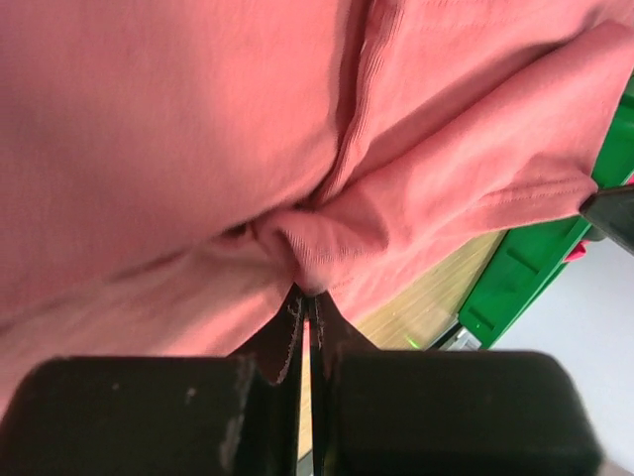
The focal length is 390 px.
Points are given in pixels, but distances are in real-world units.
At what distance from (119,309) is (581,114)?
0.216 m

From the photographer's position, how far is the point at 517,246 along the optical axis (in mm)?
430

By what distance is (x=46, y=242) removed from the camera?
0.076 m

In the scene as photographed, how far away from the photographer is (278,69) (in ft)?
0.295

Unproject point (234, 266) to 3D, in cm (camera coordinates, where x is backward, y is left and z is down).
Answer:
(-12.6, 2.7, 0.8)

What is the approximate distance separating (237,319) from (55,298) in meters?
0.067

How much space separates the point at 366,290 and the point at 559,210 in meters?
0.117

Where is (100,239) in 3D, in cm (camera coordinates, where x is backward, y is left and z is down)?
(-8.3, 4.7, 0.0)

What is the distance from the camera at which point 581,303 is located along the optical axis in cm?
69.0

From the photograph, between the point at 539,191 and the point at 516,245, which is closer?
the point at 539,191

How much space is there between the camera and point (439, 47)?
110mm

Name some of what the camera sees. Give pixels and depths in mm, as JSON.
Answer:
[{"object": "salmon cloth", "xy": [307, 267], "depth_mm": 118}]

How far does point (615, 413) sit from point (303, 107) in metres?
0.879

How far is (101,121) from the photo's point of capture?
70mm

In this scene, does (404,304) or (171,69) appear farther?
(404,304)

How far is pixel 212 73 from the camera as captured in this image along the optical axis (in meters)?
0.080

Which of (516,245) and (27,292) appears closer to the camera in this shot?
(27,292)

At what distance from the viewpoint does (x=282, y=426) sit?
56 millimetres
